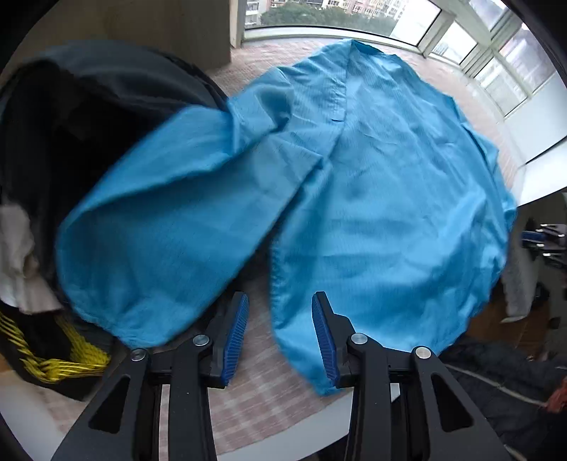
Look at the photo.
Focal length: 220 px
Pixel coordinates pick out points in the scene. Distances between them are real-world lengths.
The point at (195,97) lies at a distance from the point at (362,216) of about 22.4 cm.
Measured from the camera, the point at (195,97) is 15.0 cm away.
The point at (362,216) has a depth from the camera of 25.1 cm.
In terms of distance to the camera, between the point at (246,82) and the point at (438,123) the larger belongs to the point at (438,123).
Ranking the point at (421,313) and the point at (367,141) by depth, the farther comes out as the point at (367,141).
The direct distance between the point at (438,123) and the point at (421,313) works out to 41.7 cm.
